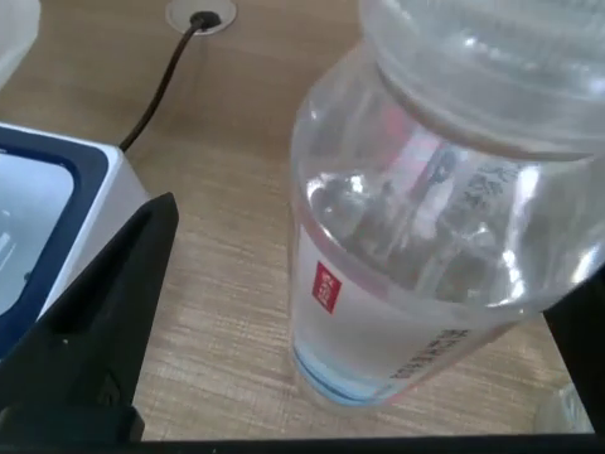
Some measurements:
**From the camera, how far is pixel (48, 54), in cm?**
28.4

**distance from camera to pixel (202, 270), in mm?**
205

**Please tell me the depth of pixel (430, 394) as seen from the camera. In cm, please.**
18.0

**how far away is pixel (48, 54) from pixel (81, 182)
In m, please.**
0.192

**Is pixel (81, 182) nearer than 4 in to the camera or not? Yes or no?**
No.

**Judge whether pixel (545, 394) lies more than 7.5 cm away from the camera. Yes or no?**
Yes.

